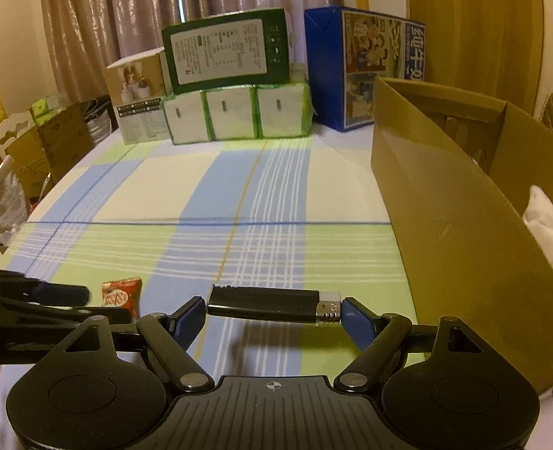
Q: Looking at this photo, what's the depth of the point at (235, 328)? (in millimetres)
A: About 197 mm.
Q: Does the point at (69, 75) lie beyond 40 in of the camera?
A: Yep.
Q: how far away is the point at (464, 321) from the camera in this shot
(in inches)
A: Estimated at 4.4 in.
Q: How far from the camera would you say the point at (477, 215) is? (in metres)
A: It's roughly 0.105 m from the lens.
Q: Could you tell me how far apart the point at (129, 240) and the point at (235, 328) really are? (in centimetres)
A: Best guess: 17.7 cm.
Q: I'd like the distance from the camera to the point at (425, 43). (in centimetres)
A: 44.1 cm, roughly.
